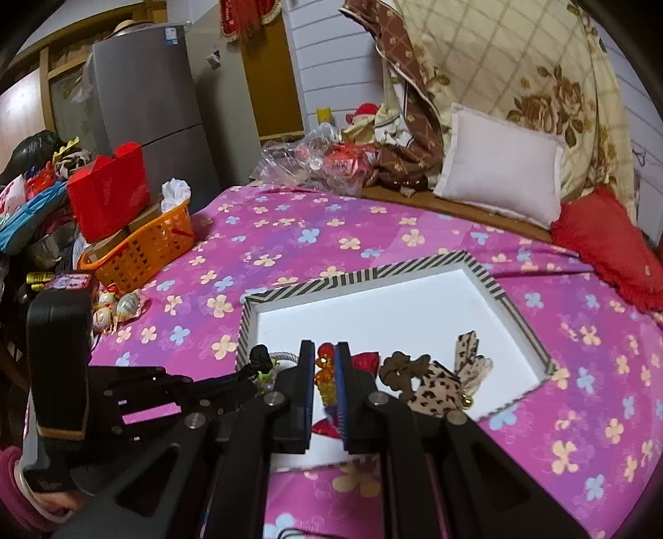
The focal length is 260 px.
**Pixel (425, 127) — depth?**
645 millimeters

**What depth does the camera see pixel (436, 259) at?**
338 millimeters

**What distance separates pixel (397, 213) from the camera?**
536 millimeters

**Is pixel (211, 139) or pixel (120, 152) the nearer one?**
pixel (120, 152)

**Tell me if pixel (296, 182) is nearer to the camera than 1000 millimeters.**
yes

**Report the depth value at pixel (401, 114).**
670 millimeters

